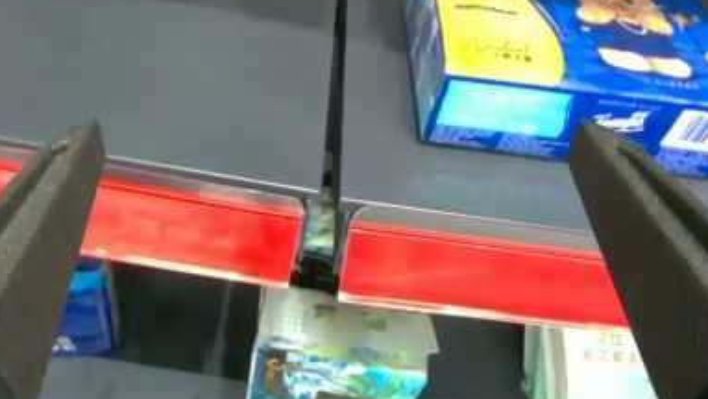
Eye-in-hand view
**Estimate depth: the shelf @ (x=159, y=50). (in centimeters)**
32.3 centimeters.

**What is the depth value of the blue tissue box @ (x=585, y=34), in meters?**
0.316 meters.

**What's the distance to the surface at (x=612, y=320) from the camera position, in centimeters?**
30.8 centimeters.

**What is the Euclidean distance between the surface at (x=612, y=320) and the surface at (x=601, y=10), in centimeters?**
16.2 centimeters.

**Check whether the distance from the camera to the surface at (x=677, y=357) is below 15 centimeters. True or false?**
True.

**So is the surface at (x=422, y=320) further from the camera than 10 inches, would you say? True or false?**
True.

